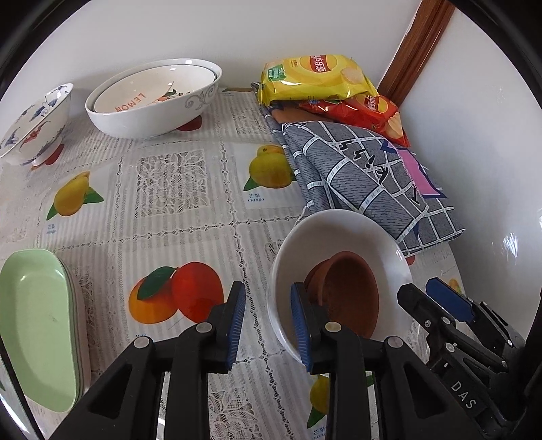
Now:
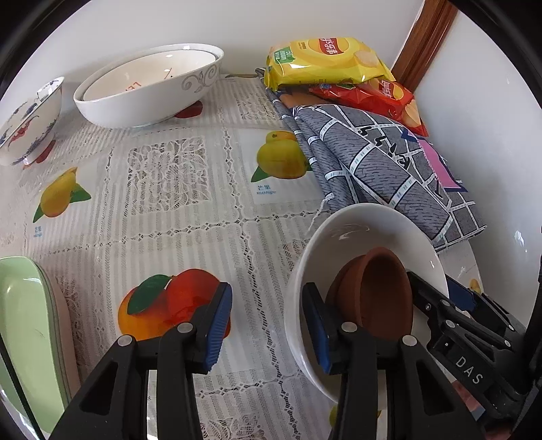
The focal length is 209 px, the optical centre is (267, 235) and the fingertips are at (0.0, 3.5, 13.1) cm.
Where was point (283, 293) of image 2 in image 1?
[269, 283]
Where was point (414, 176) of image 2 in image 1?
[387, 185]
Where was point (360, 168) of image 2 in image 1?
[335, 180]
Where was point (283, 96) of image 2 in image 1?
[274, 112]
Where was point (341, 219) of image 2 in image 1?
[312, 222]
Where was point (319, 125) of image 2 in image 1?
[303, 141]
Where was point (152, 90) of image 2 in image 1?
[159, 108]
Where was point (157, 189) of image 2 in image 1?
[163, 195]
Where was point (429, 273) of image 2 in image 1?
[393, 271]
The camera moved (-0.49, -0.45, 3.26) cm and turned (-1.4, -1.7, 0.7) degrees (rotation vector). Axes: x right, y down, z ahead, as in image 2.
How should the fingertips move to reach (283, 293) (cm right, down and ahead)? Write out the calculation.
In image 1: (269, 283)
Lens distortion: too large to triangulate
Depth by eye: about 14.4 cm
Right of the camera = (x - centre x) * depth / focal length = (283 - 267) * 14.4 / 209 = 1.1 cm
Down from the camera = (y - centre y) * depth / focal length = (293 - 235) * 14.4 / 209 = 4.0 cm
Offset = (right, down, depth) - fingertips = (1.1, 4.0, 14.4) - (0.0, 3.5, 13.1) = (1.1, 0.5, 1.3) cm
Between the fingers? maybe
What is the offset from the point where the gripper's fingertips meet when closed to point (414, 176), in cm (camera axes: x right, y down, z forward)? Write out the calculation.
In image 1: (387, 185)
Lens distortion: too large to triangulate
Depth by eye: about 19.7 cm
Right of the camera: about 17.5 cm
Down from the camera: about -7.1 cm
Offset = (right, down, depth) - fingertips = (17.5, -7.1, 19.7) - (0.0, 3.5, 13.1) = (17.5, -10.6, 6.6) cm
Between the fingers? no
